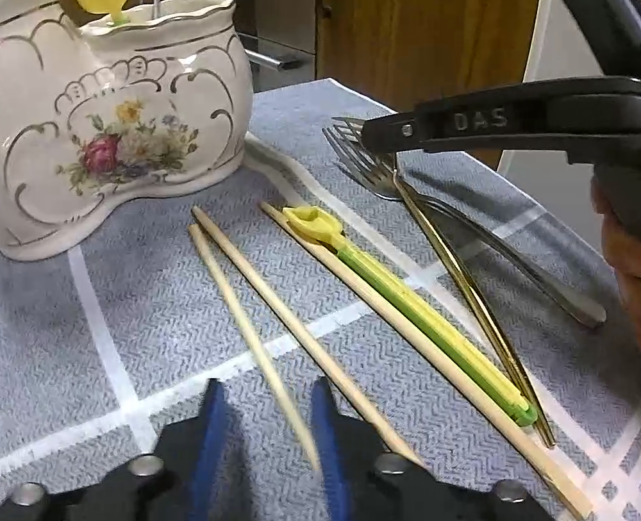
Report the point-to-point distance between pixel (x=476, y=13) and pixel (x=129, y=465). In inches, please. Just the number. 20.7
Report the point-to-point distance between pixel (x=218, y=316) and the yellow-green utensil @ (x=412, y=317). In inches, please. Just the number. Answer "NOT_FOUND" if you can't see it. 3.0
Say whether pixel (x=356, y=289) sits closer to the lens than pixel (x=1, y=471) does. No.
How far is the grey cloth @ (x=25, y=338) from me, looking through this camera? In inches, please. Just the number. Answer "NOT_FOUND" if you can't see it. 5.2
